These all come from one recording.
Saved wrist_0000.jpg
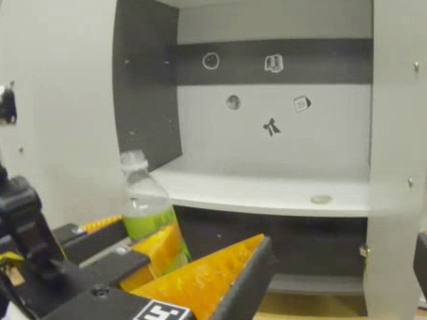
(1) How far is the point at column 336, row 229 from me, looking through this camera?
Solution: In this image, the depth of the point at column 336, row 229 is roughly 65.3 centimeters.
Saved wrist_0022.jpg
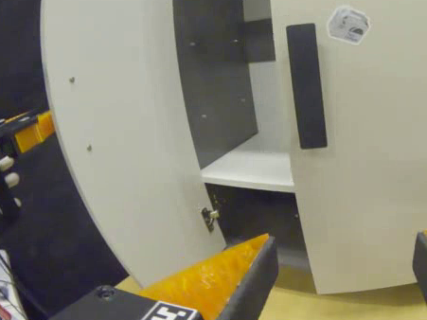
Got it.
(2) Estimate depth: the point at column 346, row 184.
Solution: In camera coordinates, the point at column 346, row 184 has a depth of 36.0 centimeters.
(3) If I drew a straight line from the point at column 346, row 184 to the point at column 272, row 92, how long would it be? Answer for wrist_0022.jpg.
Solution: Straight-line distance, the point at column 346, row 184 to the point at column 272, row 92: 35.7 centimeters.
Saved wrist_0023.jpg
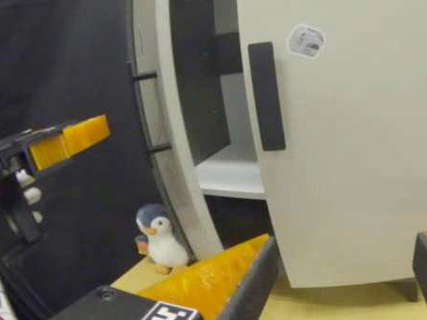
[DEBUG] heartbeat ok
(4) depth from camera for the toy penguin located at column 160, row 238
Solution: The toy penguin located at column 160, row 238 sits 79.0 centimeters from the camera.
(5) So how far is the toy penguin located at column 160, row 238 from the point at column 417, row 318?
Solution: The distance separating the toy penguin located at column 160, row 238 and the point at column 417, row 318 is roughly 63.9 centimeters.
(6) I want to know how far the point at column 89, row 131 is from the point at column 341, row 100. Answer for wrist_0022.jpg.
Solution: The distance from the point at column 89, row 131 to the point at column 341, row 100 is 32.7 centimeters.
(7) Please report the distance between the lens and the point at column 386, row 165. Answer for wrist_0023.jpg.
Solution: In camera coordinates, the point at column 386, row 165 has a depth of 35.7 centimeters.
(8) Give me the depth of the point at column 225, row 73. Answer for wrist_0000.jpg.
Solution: The depth of the point at column 225, row 73 is 65.3 centimeters.
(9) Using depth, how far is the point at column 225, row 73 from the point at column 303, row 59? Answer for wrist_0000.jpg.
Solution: A string stretched from the point at column 225, row 73 to the point at column 303, row 59 would measure 17.7 centimeters.
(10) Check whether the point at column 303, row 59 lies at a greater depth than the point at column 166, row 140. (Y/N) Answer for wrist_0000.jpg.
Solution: N
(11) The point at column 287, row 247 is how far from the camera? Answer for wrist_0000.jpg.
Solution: By my estimate, the point at column 287, row 247 is 65.8 centimeters from the camera.
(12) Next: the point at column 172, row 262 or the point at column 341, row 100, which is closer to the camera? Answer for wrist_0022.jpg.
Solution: Comparing the point at column 172, row 262 with the point at column 341, row 100, the nearer to the camera is the point at column 341, row 100.
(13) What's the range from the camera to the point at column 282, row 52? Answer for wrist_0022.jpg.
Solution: The distance from the camera to the point at column 282, row 52 is 31.7 centimeters.
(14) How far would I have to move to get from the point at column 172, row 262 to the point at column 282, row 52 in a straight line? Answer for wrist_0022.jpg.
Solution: The segment joining the point at column 172, row 262 and the point at column 282, row 52 has a length of 42.9 centimeters.
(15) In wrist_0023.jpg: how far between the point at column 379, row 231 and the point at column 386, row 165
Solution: Taking depth into account, the point at column 379, row 231 and the point at column 386, row 165 are 13.0 centimeters apart.
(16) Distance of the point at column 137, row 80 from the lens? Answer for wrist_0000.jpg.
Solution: In camera coordinates, the point at column 137, row 80 has a depth of 59.1 centimeters.
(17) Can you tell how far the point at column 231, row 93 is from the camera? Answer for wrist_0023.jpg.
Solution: Measured from the camera, the point at column 231, row 93 is 69.7 centimeters away.
